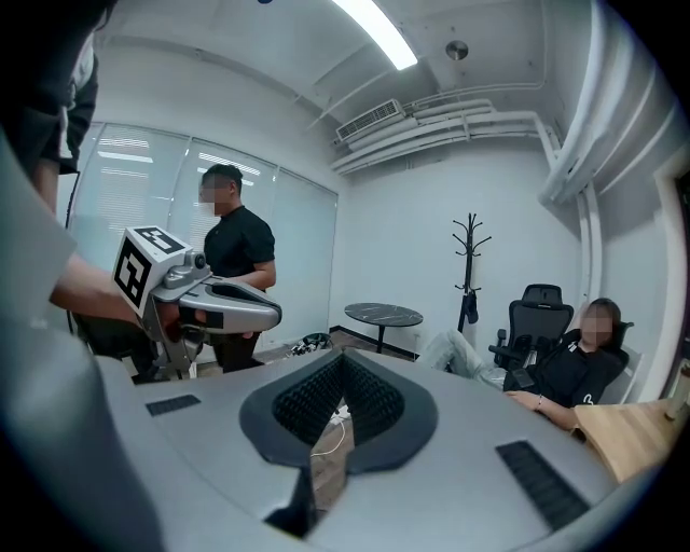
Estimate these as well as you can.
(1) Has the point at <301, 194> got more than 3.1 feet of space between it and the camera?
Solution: yep
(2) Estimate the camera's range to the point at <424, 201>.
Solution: 6.3 feet
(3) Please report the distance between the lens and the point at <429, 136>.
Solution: 5.0 feet
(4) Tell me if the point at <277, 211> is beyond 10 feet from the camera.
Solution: nope
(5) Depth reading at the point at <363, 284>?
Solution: 8.1 feet
